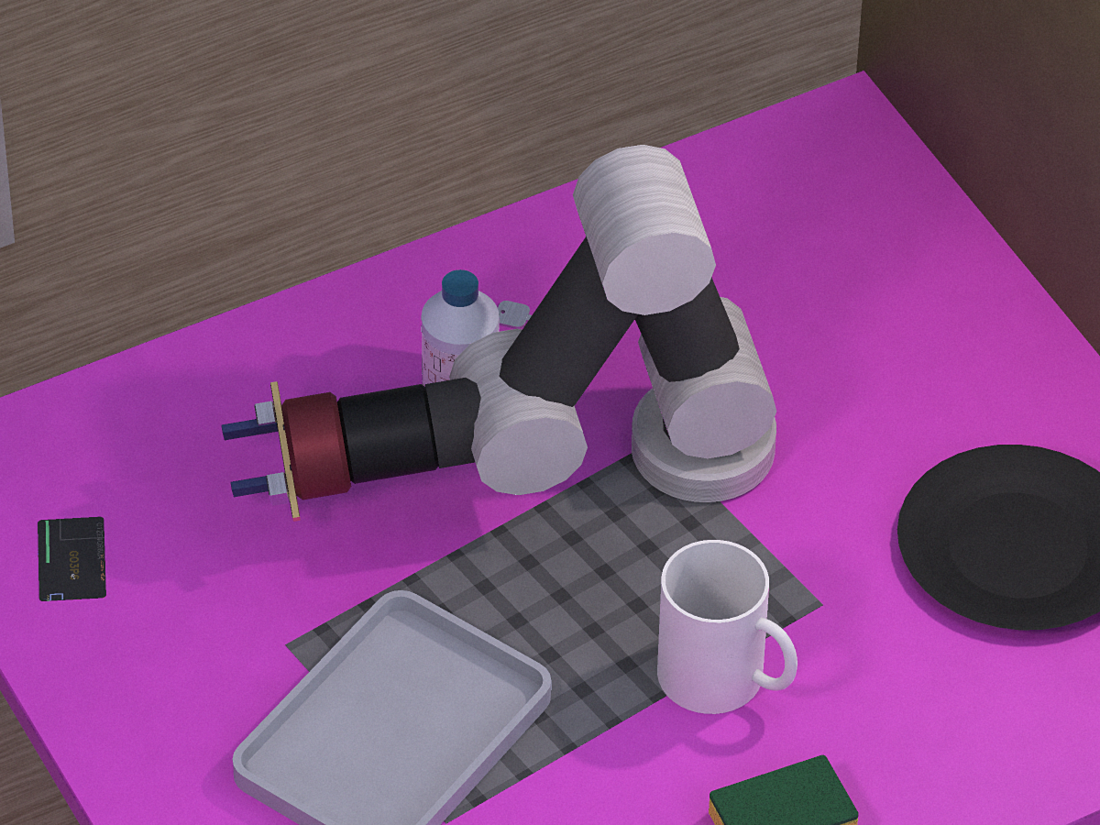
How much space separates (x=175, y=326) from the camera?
528.3 cm

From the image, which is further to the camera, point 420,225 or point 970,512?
point 420,225

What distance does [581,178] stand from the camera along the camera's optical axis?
12.793ft

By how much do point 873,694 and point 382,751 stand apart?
39.4 cm

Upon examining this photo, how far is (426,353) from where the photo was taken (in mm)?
4096

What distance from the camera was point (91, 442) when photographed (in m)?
4.109

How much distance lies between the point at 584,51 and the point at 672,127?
15.4 cm

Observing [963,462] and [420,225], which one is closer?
[963,462]

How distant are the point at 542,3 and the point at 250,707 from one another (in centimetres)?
184.9

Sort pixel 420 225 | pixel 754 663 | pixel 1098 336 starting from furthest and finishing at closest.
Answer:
pixel 420 225 > pixel 1098 336 > pixel 754 663

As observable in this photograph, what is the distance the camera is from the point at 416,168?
5445 millimetres

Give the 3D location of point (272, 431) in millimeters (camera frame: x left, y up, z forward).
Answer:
(223, -15, 3992)

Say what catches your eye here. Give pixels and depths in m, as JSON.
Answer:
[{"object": "card", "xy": [71, 558], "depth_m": 4.024}, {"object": "tray", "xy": [393, 720], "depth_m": 3.913}]

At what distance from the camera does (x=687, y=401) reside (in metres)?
3.982

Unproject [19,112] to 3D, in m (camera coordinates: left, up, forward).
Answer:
(0.588, 0.333, 5.495)

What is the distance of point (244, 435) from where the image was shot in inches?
157.12

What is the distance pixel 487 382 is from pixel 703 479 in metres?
0.212

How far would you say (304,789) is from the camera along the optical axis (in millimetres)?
3866
